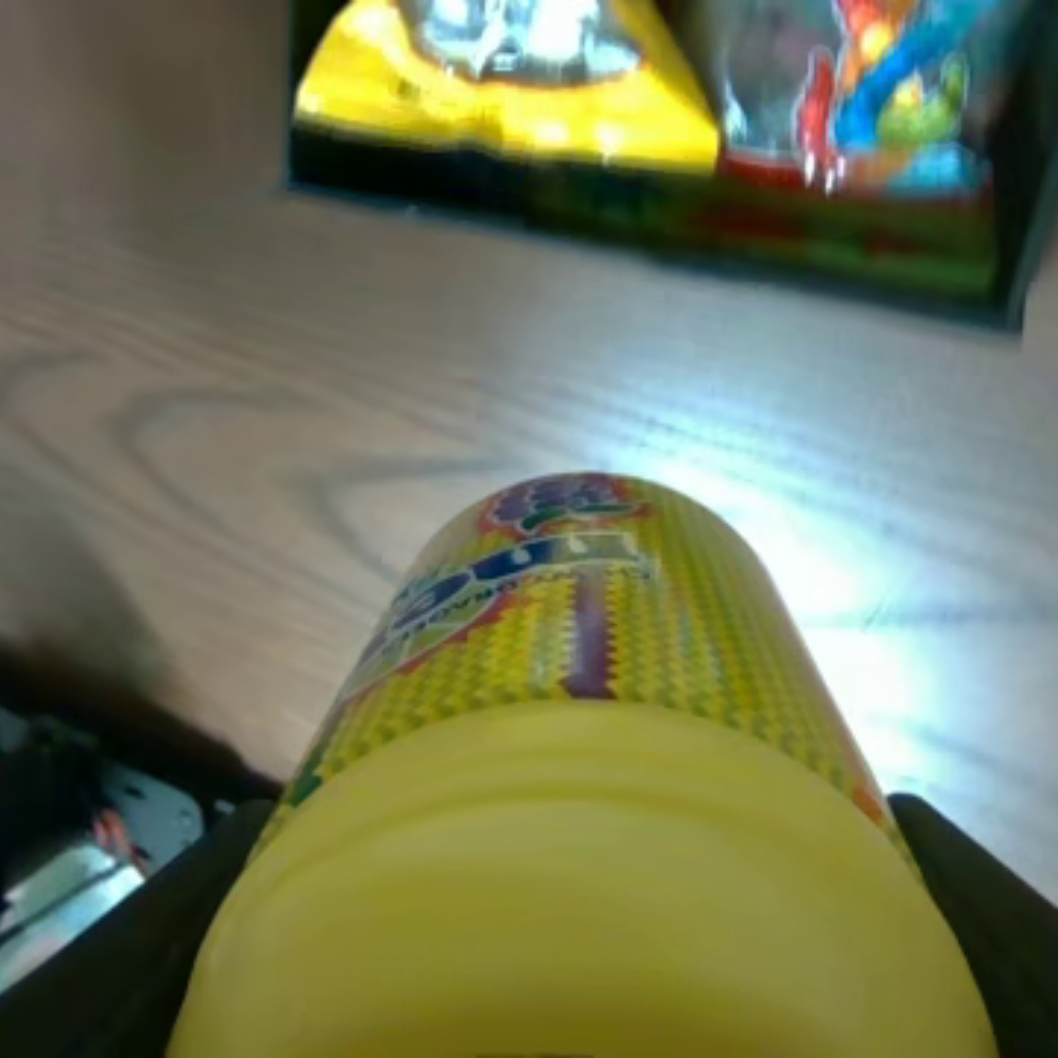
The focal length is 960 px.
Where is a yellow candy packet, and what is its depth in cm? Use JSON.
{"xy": [521, 77], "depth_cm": 23.4}
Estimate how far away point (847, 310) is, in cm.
28.7
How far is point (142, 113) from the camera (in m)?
0.374
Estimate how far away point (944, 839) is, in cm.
8.6
